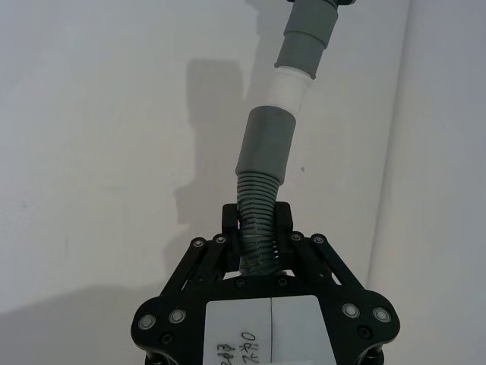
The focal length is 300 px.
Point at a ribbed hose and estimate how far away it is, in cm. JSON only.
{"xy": [257, 188], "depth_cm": 16.2}
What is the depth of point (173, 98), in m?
0.26
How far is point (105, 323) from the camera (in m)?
0.25
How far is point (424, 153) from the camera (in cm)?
36.9
